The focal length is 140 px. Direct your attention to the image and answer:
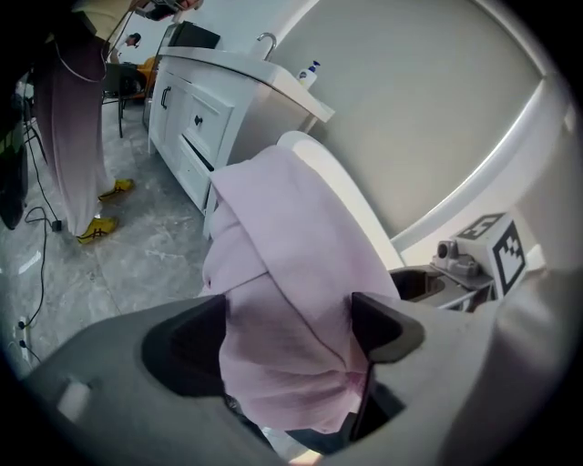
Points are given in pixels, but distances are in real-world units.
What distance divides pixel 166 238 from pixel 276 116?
31.83 inches

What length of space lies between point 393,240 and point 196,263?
1.246 m

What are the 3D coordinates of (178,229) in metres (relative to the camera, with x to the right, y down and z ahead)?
(-0.673, 0.004, 0.675)

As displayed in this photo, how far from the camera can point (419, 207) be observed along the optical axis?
2.242 ft

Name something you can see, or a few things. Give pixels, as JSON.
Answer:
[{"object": "garment", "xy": [78, 118]}, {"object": "cloth", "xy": [291, 263]}, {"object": "sink", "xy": [258, 66]}]

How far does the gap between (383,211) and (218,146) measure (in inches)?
37.47

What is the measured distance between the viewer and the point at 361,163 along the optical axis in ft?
2.445

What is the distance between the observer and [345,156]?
0.766 m

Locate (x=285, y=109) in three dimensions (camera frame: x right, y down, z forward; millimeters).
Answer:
(-24, -412, 386)

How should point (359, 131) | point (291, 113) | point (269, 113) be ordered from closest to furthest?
point (269, 113), point (291, 113), point (359, 131)

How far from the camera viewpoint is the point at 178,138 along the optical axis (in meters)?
0.456

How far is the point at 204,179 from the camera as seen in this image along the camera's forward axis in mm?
483

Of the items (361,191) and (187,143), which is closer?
(187,143)

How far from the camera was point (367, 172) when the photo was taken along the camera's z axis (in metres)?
0.751

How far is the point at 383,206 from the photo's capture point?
0.789 metres

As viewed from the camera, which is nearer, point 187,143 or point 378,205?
point 187,143

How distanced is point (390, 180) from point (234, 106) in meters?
0.861

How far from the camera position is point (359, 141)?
691 mm
